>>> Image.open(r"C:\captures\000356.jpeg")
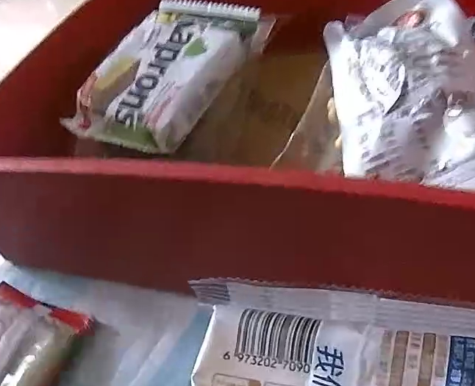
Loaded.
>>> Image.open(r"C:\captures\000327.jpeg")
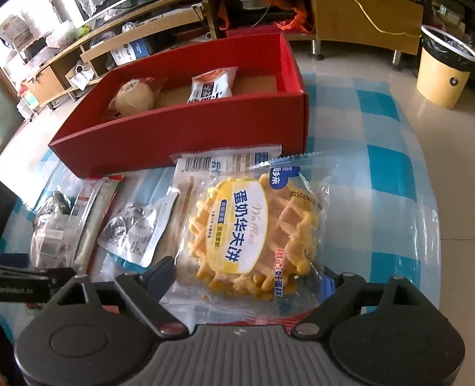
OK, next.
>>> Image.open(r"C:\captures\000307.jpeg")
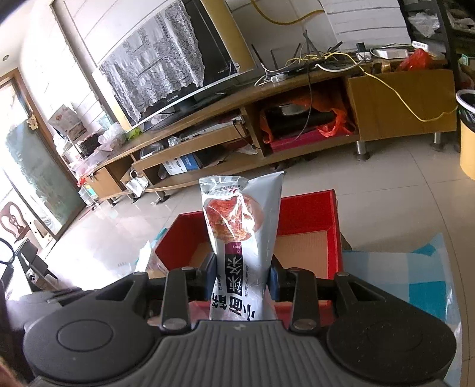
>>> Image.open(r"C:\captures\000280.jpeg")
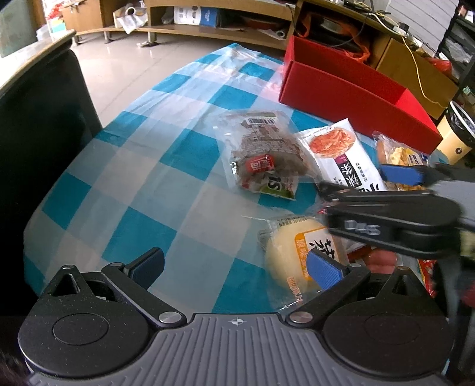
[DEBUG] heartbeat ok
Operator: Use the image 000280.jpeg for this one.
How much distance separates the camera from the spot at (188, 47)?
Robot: 92.1 cm.
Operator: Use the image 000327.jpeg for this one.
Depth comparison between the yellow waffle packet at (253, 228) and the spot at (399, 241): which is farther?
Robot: The spot at (399, 241).
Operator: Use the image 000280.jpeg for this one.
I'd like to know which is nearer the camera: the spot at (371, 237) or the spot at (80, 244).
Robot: The spot at (371, 237).
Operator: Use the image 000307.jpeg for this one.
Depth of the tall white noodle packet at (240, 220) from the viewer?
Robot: 12.8 cm.
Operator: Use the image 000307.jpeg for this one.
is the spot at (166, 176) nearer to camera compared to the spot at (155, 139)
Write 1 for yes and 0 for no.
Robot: 0
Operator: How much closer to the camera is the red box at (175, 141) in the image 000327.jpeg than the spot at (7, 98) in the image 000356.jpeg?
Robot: 4.7 cm.
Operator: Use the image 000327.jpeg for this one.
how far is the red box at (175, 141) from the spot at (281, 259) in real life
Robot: 14.6 cm.
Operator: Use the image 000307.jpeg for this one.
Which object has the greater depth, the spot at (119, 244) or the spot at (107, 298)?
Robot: The spot at (119, 244).
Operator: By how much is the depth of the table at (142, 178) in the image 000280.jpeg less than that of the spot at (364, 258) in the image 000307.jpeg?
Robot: 4.7 cm.
